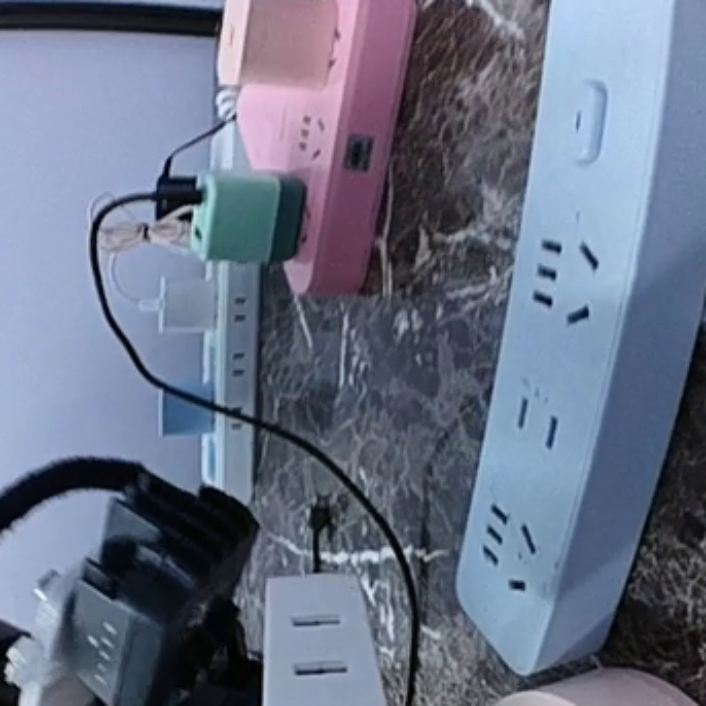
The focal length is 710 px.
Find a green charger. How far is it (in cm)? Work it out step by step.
Pixel: (250, 215)
Edges: (194, 218), (301, 218)
Size in pixels = 301 - 194 = 107 px
Real size ≈ 4.9 cm
Distance = focal length * real size / size in pixels = 710 * 4.9 / 107 = 32.5 cm
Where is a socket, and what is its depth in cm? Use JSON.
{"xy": [647, 44], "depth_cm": 11.7}
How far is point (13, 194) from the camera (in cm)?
71.3
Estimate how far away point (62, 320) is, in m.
0.75
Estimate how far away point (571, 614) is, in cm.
16.3
